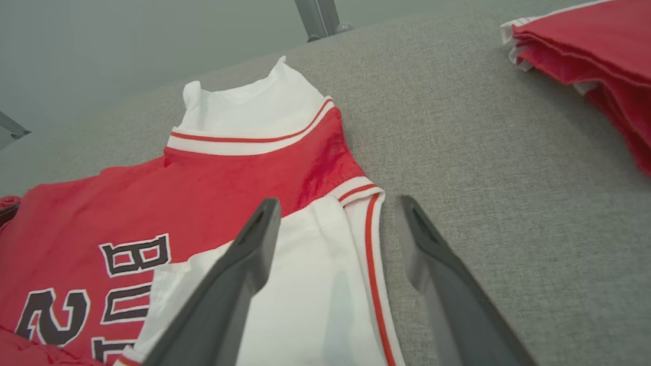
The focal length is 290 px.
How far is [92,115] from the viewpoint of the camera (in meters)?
0.41

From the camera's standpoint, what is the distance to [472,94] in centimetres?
21.0

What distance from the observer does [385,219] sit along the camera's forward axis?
174 mm

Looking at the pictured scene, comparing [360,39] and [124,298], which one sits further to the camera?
[360,39]

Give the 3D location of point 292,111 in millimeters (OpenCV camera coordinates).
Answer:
(-28, -61, 246)

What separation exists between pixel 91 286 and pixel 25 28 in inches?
30.90

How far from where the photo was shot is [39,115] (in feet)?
2.77

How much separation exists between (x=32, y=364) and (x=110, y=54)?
72.8 centimetres

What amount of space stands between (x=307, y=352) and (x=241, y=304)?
8.3 centimetres

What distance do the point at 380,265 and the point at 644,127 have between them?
0.14 metres

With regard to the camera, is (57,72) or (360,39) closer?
(360,39)

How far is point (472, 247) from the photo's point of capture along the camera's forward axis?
15.2 centimetres

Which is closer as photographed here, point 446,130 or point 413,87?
point 446,130

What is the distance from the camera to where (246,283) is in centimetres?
7.5

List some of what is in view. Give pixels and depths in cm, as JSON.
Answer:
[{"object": "metal post", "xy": [312, 0], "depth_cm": 57.0}, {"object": "garment", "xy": [233, 171], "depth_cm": 22.1}]

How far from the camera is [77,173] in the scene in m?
0.31

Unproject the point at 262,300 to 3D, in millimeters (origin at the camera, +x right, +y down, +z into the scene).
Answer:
(-34, 64, 158)

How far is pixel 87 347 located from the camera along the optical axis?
0.18 metres
